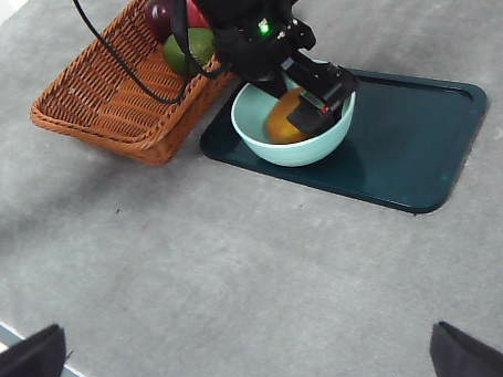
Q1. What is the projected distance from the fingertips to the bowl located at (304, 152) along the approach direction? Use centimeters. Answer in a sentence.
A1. In the gripper's forward direction, the gap from the tips to the bowl located at (304, 152) measures 34.0 centimeters.

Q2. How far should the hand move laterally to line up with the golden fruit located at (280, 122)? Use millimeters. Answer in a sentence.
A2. The left-right offset of the golden fruit located at (280, 122) with respect to the end effector is 31 millimeters to the right.

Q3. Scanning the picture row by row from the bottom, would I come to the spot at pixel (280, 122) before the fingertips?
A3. No.

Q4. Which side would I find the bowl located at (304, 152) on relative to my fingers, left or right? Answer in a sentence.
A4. For alignment with the bowl located at (304, 152), the direction of travel is right.

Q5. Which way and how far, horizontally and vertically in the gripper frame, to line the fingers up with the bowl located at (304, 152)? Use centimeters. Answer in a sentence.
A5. The alignment correction needed for the bowl located at (304, 152) in the gripper's own frame is 5.1 centimeters to the right and 3.4 centimeters down.

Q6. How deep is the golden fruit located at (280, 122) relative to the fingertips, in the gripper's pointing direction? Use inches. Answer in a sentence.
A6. Ignoring sideways offset, the golden fruit located at (280, 122) is ahead of the fingertips along the gripper's axis by 14.9 inches.

